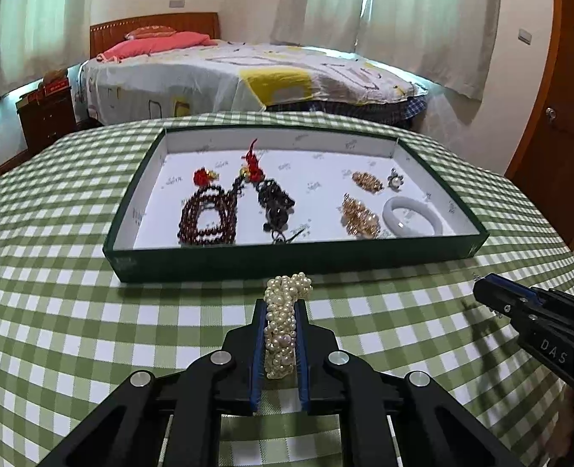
### How far from the surface at [100, 344] is the green tray near [293, 258]?
About 5.6 inches

### Work out how far the green tray near [293, 258] is from the camera's viewpoint.
About 6.6 inches

### Identify the one closer to the camera: the surface at [461, 255] or the surface at [440, 302].
The surface at [440, 302]

